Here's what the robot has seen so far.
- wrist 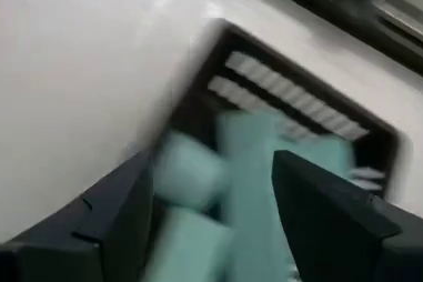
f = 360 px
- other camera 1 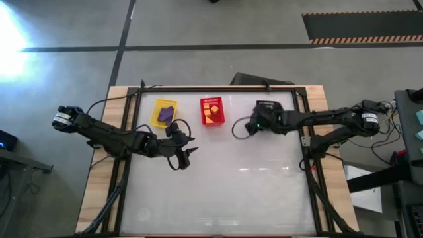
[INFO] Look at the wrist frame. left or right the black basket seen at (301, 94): right
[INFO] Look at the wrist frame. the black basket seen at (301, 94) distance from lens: 18.9 centimeters
